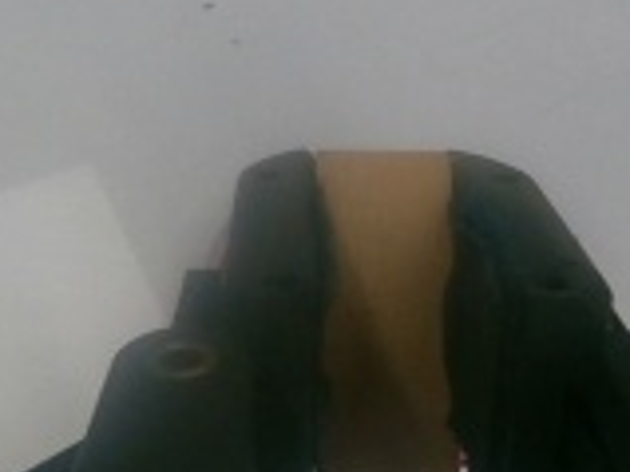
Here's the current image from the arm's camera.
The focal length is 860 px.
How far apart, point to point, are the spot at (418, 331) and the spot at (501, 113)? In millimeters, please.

Approximately 159mm.

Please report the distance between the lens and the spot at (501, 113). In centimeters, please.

Approximately 24.3cm.

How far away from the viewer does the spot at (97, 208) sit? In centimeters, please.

Approximately 21.0cm.

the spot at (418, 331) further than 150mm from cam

No.

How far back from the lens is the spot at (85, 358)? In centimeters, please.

Approximately 19.3cm.

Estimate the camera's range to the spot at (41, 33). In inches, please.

Approximately 9.1in.

